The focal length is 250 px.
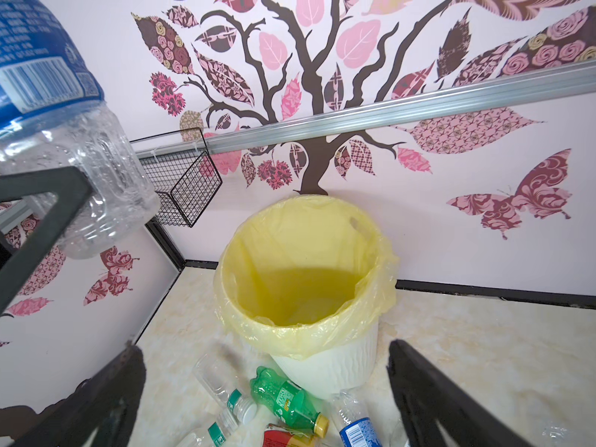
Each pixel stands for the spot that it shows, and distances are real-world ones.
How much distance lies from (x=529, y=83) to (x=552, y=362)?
1.464 ft

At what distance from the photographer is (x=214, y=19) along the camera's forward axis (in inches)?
15.48

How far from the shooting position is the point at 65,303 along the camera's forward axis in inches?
22.59

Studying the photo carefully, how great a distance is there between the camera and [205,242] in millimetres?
830

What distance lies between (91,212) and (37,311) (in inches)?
26.34

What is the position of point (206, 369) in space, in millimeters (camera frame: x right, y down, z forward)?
(-226, 331, 597)

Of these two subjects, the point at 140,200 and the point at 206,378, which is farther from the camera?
the point at 206,378

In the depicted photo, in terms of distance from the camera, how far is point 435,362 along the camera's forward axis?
1.774 feet

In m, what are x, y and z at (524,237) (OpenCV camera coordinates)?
(0.443, 0.023, 0.567)

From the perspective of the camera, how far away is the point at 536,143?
0.450 meters

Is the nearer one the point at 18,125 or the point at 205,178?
the point at 18,125

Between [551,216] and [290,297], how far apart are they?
0.529 metres

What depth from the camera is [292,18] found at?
1.242ft

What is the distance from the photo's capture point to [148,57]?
1.482ft

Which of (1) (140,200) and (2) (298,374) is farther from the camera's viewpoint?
(2) (298,374)

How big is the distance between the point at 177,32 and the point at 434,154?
0.511 m

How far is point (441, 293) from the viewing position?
63.6 centimetres

